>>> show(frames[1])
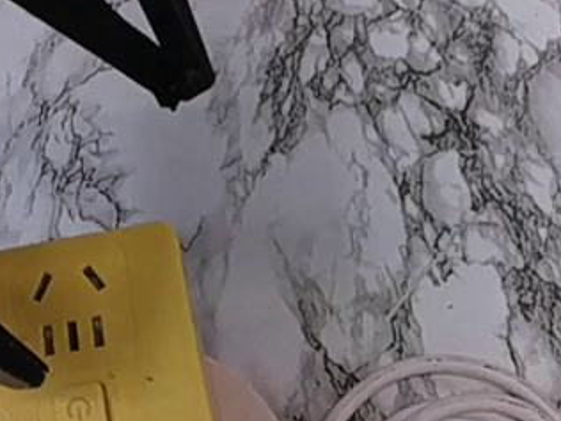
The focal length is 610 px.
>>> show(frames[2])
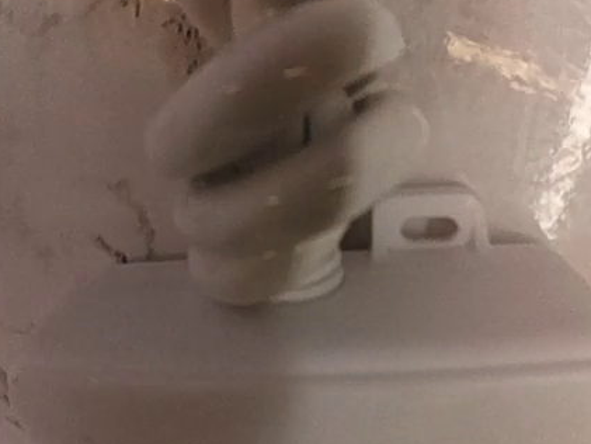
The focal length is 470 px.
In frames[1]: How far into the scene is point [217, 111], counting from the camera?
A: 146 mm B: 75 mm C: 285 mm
C: 285 mm
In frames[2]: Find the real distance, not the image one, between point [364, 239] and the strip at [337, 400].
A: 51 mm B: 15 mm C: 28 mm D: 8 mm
C: 28 mm
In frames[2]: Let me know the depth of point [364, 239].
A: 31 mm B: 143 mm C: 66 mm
C: 66 mm
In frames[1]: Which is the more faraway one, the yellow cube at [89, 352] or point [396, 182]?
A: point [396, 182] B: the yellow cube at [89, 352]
A: point [396, 182]
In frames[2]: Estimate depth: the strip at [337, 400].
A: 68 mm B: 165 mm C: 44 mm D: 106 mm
C: 44 mm
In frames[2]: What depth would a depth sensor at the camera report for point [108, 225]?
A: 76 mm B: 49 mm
A: 76 mm
